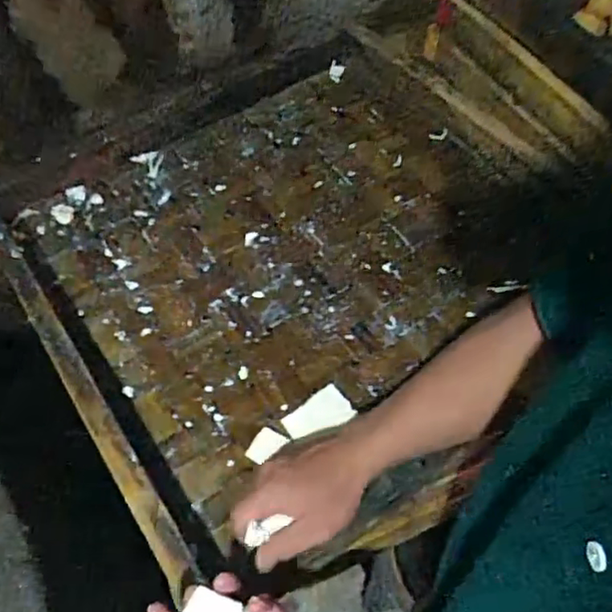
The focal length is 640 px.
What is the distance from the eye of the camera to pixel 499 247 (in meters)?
0.754

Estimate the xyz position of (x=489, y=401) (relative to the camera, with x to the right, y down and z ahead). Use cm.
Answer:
(14.6, 7.6, 50.7)

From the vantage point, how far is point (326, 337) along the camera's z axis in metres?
0.711

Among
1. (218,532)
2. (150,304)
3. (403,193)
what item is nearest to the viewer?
(218,532)

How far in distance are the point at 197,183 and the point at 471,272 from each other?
0.371 m

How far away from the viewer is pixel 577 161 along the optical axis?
761 millimetres

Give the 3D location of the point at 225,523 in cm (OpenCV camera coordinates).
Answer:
(-7.6, 20.4, 60.1)

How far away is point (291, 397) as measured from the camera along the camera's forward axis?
0.670 meters

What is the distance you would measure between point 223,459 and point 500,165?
1.623 ft

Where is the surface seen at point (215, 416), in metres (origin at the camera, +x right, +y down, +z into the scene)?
(-0.093, 0.114, 0.659)

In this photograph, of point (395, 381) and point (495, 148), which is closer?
point (395, 381)

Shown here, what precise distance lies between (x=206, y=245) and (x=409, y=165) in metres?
0.288

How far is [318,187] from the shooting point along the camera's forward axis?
83.6 centimetres

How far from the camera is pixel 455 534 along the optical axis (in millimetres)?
483

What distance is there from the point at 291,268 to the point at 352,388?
175mm

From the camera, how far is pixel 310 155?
86.6 centimetres

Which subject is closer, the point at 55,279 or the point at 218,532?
the point at 218,532

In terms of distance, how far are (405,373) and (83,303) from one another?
37.1 centimetres

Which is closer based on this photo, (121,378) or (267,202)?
(121,378)

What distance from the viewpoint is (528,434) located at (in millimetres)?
494

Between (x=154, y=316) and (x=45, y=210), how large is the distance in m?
0.220

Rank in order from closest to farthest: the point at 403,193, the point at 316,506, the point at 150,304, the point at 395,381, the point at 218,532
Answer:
the point at 316,506 < the point at 218,532 < the point at 395,381 < the point at 150,304 < the point at 403,193

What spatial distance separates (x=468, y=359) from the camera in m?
0.524
